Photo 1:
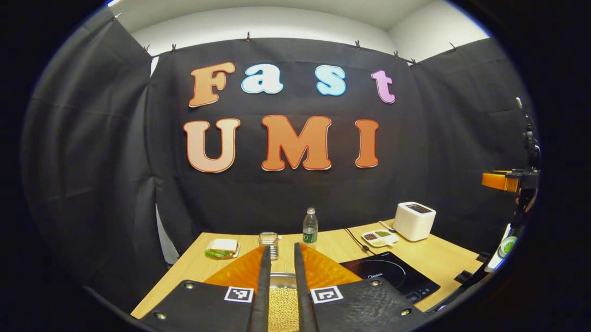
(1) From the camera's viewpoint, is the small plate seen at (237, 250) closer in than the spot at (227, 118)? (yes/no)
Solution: yes
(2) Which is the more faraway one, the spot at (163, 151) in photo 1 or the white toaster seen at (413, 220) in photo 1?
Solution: spot at (163, 151) in photo 1
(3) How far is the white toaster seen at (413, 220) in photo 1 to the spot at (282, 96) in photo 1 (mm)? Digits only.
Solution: 925
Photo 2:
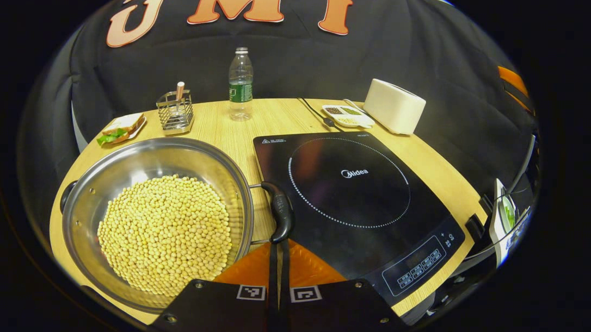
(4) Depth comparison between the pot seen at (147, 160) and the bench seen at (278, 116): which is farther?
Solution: bench
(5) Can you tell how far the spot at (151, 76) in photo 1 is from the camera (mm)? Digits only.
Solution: 662
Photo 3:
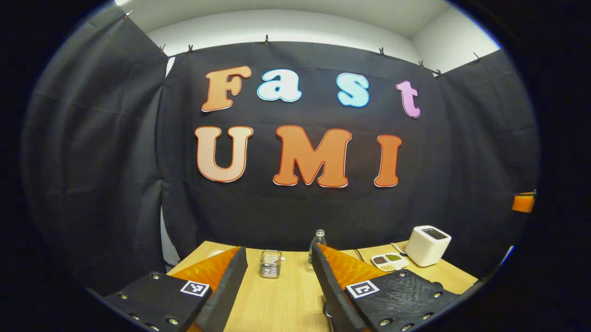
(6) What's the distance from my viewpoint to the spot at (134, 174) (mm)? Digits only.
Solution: 581
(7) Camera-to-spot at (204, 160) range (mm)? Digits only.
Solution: 785
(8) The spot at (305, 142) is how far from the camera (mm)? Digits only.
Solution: 800
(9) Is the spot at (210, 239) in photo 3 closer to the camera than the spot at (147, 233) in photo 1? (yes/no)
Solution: no
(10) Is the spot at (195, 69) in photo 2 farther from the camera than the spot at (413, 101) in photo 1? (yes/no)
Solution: no
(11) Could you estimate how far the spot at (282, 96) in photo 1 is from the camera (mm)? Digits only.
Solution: 853
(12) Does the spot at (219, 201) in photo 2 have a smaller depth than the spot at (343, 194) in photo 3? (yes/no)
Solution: yes
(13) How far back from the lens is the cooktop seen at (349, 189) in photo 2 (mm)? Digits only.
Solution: 217
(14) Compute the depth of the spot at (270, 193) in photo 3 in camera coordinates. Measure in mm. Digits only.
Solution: 816
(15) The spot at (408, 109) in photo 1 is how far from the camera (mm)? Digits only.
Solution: 895
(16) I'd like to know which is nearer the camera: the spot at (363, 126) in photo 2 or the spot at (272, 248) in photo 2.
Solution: spot at (272, 248) in photo 2
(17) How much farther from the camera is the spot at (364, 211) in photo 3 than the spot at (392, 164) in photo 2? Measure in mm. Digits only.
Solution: 545
